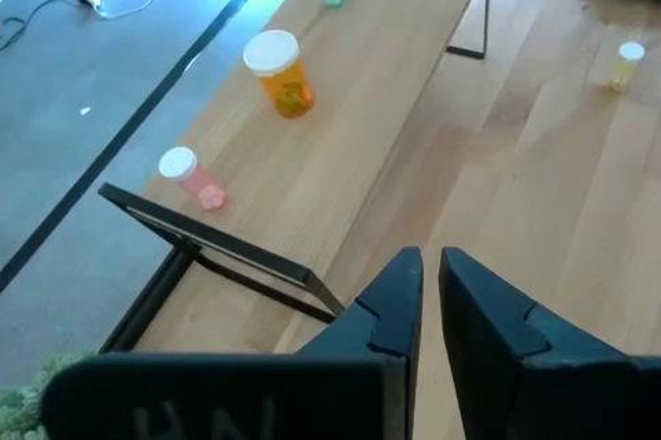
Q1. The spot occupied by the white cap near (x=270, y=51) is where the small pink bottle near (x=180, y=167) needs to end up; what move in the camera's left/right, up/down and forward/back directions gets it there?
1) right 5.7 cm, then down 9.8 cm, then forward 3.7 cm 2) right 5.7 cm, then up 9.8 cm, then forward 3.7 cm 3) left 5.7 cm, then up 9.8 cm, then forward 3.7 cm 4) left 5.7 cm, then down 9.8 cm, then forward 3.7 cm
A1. 2

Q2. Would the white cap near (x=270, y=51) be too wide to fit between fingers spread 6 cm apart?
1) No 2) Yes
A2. 1

